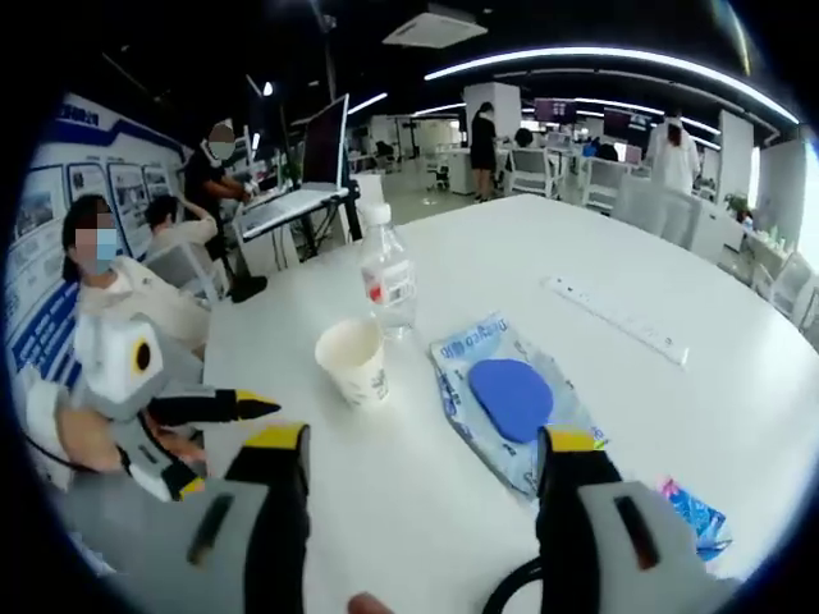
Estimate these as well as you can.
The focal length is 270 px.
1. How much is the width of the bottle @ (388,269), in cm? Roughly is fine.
6 cm
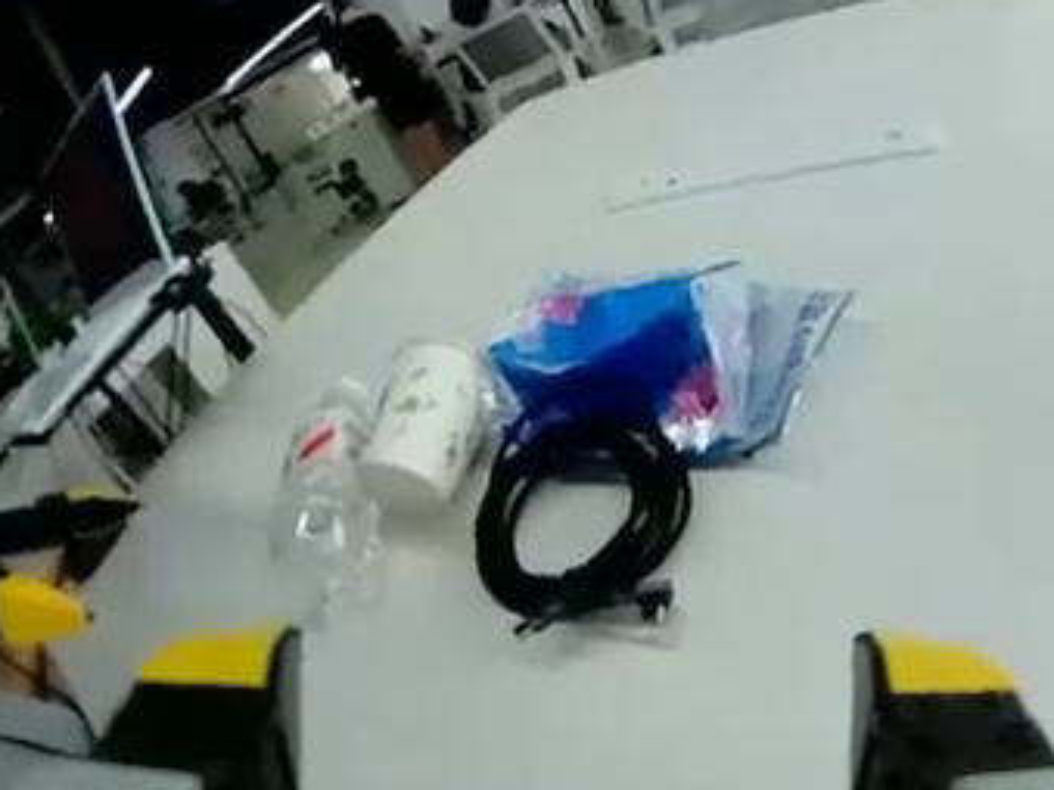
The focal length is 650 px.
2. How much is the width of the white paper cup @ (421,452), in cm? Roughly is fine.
5 cm
